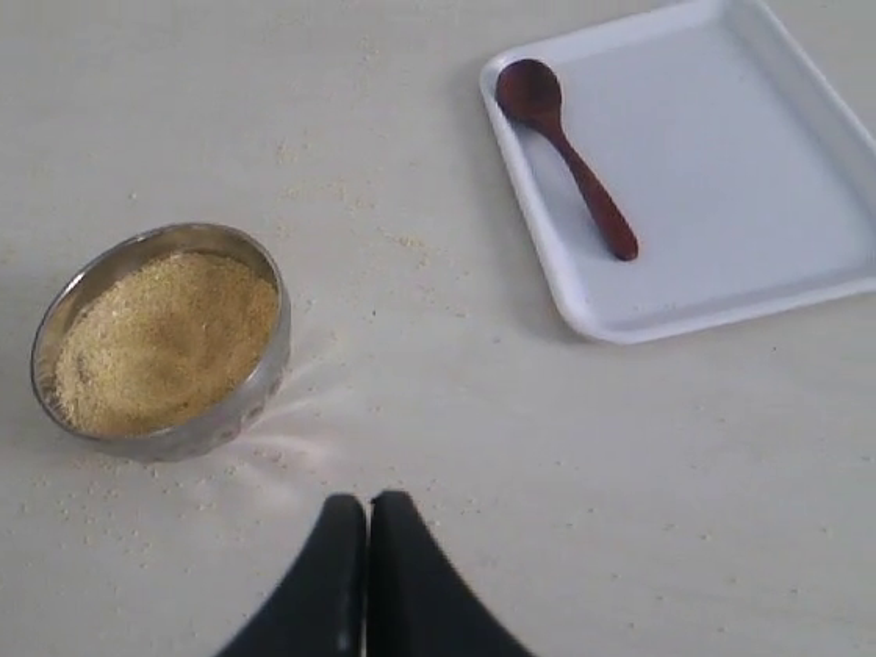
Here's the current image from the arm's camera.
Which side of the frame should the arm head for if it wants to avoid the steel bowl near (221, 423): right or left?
Right
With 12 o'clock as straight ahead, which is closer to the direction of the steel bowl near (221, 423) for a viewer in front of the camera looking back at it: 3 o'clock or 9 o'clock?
3 o'clock
